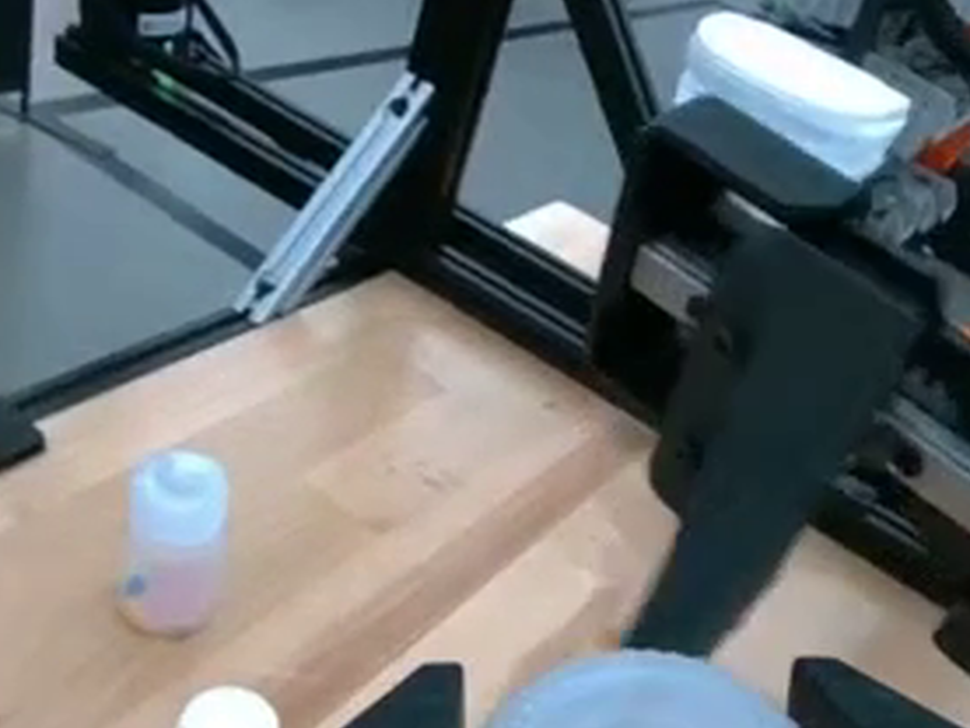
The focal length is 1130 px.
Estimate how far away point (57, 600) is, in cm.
40.0
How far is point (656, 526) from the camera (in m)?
0.534
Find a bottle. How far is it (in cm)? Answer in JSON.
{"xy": [176, 488], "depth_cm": 37.2}
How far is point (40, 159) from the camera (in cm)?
236.0
